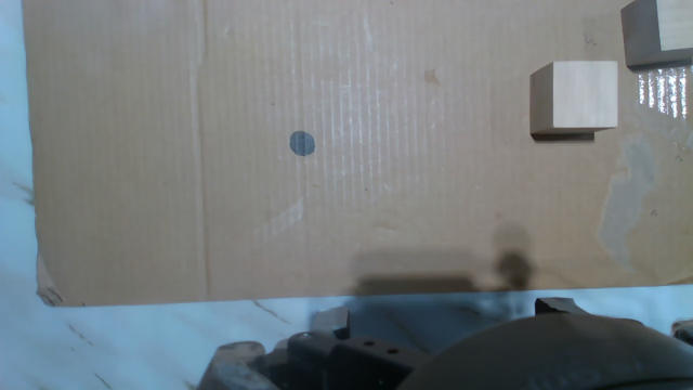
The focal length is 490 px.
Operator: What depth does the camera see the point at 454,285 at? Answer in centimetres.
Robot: ~42cm
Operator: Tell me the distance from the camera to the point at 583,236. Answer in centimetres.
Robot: ~42cm
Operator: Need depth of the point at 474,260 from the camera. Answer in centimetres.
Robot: ~42cm
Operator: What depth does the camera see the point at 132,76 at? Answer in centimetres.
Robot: ~42cm
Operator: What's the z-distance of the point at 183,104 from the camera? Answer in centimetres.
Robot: ~42cm
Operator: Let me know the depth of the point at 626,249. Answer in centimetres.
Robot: ~42cm
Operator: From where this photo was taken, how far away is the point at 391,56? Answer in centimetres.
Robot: ~42cm
